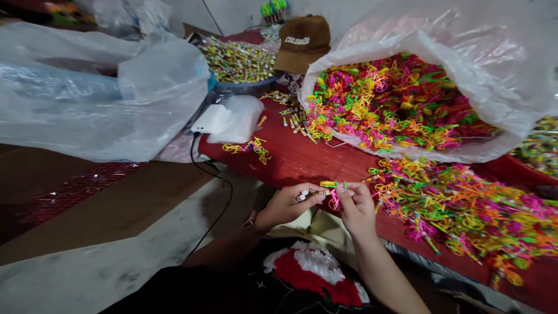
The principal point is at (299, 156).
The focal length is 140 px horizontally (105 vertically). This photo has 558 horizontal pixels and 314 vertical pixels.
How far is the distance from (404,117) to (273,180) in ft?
1.844

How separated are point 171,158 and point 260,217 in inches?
14.96

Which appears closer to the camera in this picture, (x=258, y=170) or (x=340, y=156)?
(x=258, y=170)

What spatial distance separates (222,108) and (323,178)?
18.34 inches

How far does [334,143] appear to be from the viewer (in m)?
0.503

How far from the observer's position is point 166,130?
358 millimetres

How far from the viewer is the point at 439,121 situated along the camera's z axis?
433 mm

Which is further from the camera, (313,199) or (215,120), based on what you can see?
(215,120)

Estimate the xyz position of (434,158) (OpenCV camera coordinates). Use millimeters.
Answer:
(417, 7, 421)

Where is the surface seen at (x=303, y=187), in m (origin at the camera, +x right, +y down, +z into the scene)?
(0.008, 0.081, 0.272)

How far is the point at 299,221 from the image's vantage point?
43.9 cm

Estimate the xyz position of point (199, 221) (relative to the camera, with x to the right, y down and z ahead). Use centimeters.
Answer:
(-60.5, 51.8, 82.9)

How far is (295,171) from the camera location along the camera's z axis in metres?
0.413

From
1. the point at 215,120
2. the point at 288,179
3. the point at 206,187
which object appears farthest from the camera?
the point at 206,187

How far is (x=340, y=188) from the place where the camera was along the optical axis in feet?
0.881

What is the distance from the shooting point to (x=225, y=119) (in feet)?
1.502

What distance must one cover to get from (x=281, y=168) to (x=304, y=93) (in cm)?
31.1

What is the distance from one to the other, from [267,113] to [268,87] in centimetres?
15.1

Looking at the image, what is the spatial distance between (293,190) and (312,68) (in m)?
0.407

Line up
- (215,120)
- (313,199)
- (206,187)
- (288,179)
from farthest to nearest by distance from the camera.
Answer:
(206,187) > (215,120) > (288,179) > (313,199)

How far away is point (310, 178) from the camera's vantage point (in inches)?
16.08

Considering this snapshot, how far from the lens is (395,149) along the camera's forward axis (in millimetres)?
470

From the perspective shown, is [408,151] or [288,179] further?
[408,151]
